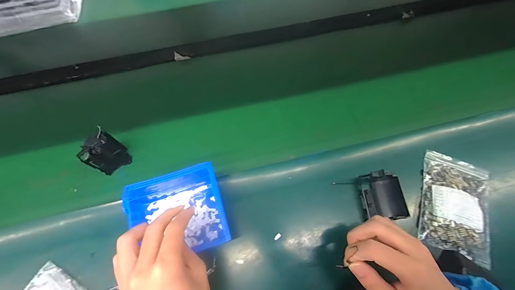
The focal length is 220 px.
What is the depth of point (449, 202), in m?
0.335
